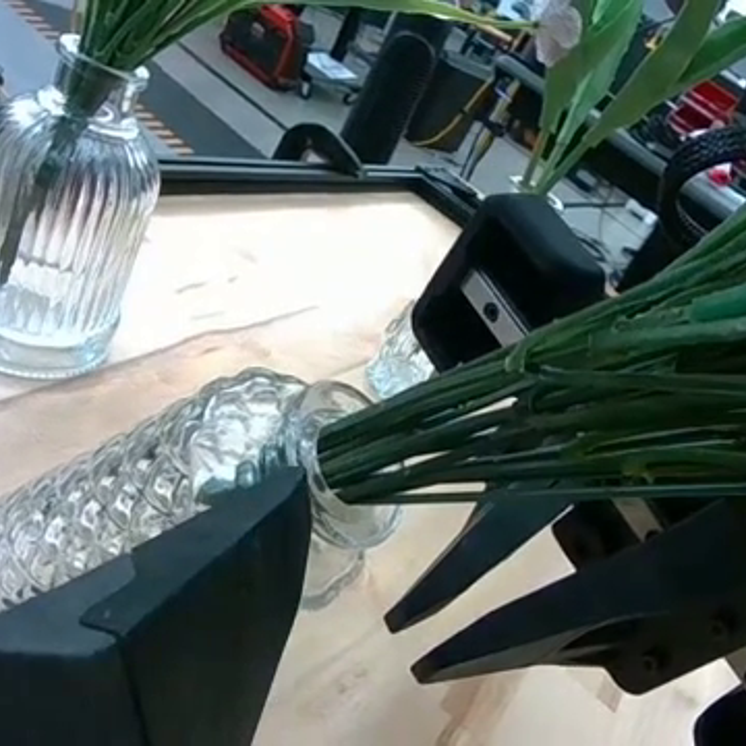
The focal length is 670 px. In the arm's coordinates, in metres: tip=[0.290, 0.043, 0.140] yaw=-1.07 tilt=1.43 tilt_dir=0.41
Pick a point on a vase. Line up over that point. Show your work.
Vase: pixel (67, 177)
Going straight down, the gripper lands at: (528, 496)
Error right in the picture ≈ -0.142 m
Error up in the picture ≈ 0.163 m
Picture right, in the arm's axes = (cos(yaw), sin(yaw)) = (cos(-1.07), sin(-1.07)) = (0.480, -0.877)
Picture up, in the arm's axes = (-sin(yaw), cos(yaw)) = (0.877, 0.480)
Move = error right × picture right + error up × picture up = -0.142 × (0.480, -0.877) + 0.163 × (0.877, 0.480) = (0.075, 0.203) m
Target = tip + move = (0.290, 0.043) + (0.075, 0.203) = (0.365, 0.246) m
Length of the move = √(0.075² + 0.203²) = 0.216 m
Already lined up (within 0.02 m)? 0.216 ≥ 0.02, so no
